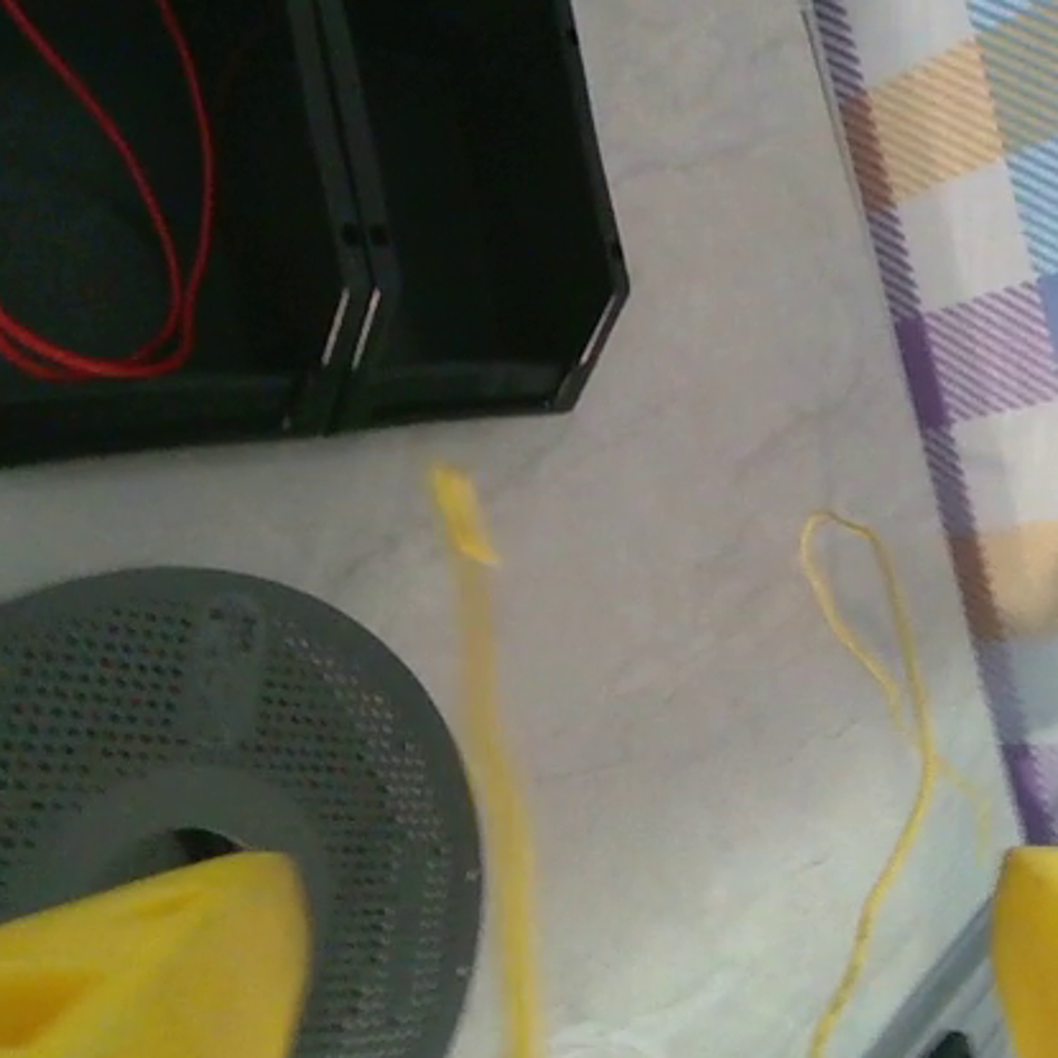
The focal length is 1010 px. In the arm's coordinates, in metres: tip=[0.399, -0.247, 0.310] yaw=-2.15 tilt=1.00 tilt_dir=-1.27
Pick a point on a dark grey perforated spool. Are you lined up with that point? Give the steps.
Dark grey perforated spool: pixel (57, 748)
Spot straight below the gripper: (11, 831)
Error right in the image ≈ 0.007 m
Error up in the image ≈ 0.020 m
Image right, in the arm's axes = (cos(yaw), sin(yaw)) = (cos(-2.15), sin(-2.15)) = (-0.547, -0.837)
Image up, in the arm's axes = (-sin(yaw), cos(yaw)) = (0.837, -0.547)
Move = error right × image right + error up × image up = 0.007 × (-0.547, -0.837) + 0.020 × (0.837, -0.547) = (0.013, -0.017) m
New position = tip + move = (0.399, -0.247) + (0.013, -0.017) = (0.412, -0.264) m
Length of the move = √(0.013² + (-0.017)²) = 0.021 m
Lined up (within 0.02 m)? 0.021 ≥ 0.02, so no
